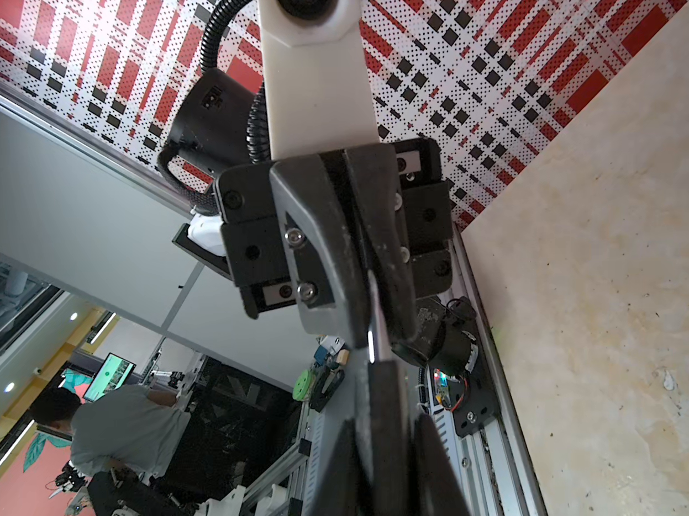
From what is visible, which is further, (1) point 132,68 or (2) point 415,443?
(1) point 132,68

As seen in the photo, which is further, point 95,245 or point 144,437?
point 144,437

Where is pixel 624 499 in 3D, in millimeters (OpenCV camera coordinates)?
(237, 190, 305)

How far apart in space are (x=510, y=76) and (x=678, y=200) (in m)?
0.350

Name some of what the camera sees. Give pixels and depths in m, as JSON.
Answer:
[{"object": "dark padlock", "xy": [385, 423], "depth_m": 0.076}, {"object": "key", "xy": [373, 345], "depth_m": 0.088}]

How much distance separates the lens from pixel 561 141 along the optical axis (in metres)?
0.577

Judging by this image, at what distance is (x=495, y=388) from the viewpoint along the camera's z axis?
47.0cm

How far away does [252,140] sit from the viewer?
0.173m

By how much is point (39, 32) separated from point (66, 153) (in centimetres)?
20.4

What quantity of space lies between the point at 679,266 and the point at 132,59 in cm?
83.3

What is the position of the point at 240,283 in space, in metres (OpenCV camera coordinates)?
(-0.044, 0.010, 0.169)

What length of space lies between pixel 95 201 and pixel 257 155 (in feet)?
2.678

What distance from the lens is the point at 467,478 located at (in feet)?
1.476

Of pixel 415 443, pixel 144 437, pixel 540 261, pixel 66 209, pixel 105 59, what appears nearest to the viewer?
pixel 415 443

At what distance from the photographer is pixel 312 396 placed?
2.897 ft

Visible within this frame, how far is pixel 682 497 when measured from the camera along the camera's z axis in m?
0.272

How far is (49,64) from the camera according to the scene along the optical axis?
677 mm

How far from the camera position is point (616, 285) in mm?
389
